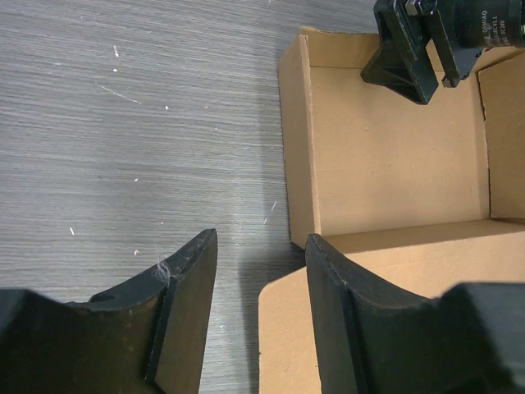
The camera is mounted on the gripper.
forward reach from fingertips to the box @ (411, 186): 15.6cm
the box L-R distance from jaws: 16.8cm to the right
